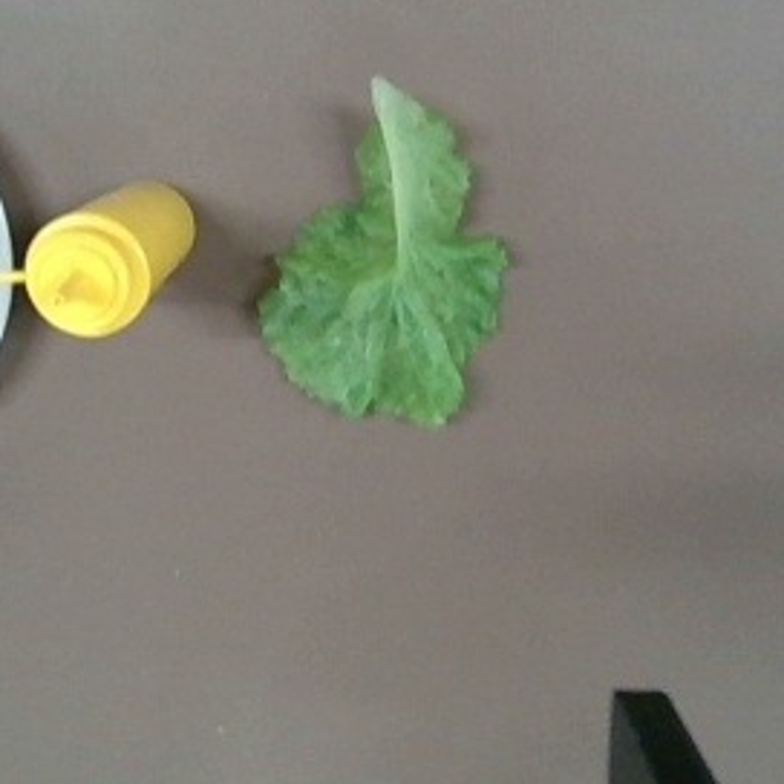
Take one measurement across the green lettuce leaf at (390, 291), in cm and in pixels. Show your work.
True size ~ 13.8 cm
Opposite edges: (331, 403), (461, 159)
Apparent size = sqrt((461 - 331)**2 + (403 - 159)**2) = 276 px
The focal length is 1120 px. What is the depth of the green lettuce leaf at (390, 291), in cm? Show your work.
Distance = focal length * true size / apparent size = 1120 * 13.8 / 276 = 56.0 cm
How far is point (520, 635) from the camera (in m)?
0.601
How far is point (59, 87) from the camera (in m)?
0.546
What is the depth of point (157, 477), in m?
0.586
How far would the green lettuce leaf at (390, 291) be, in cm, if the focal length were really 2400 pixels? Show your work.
Distance = focal length * true size / apparent size = 2400 * 13.8 / 276 = 120.0 cm
